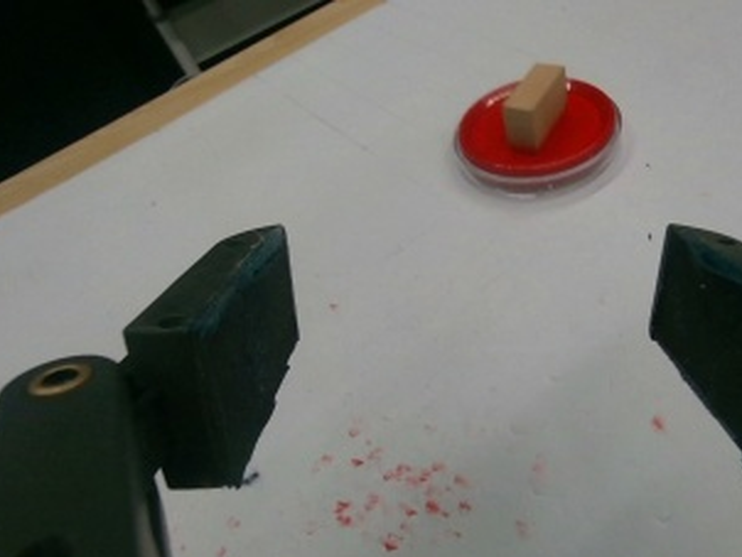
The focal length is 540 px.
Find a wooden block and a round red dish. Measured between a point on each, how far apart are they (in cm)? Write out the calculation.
Wooden block: pixel (536, 104), depth ≈ 22.8 cm
Round red dish: pixel (578, 141), depth ≈ 24.3 cm
Offset across the image ≈ 2.4 cm
Depth offset = 24.3 − 22.8 = 1.5 cm
Distance = √(offset across the image² + depth offset²) = √(2.4² + 1.5²) = 2.8 cm
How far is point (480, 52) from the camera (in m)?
0.338
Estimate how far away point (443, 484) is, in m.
0.172
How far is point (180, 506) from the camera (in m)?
0.185
